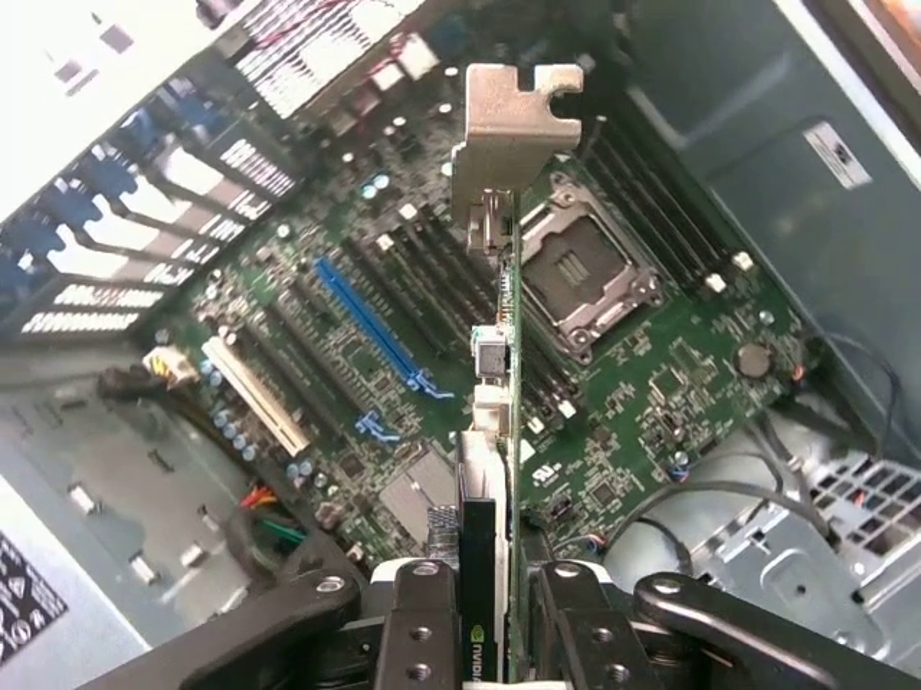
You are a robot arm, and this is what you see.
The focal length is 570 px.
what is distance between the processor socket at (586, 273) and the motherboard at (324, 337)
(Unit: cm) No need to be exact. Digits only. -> 16
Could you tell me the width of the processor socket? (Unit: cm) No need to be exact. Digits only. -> 7
